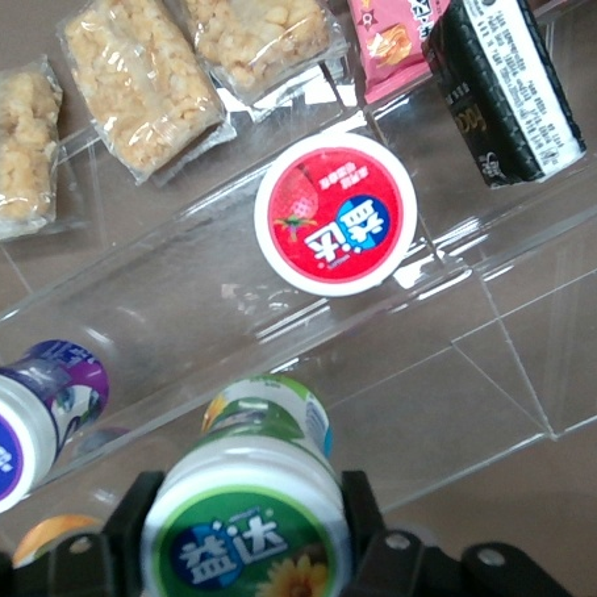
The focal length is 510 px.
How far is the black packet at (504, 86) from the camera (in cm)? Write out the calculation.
Real span ≈ 4.4 cm
Edges: (450, 110), (553, 66)
Apparent span = √((553 - 450)² + (110 - 66)²) = 112 px
Distance from the camera = focal length · real span / apparent span = 510 · 4.4 / 112 = 20.0 cm
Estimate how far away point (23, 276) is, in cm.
35.4
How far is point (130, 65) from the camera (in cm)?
29.1
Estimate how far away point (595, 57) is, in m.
0.31
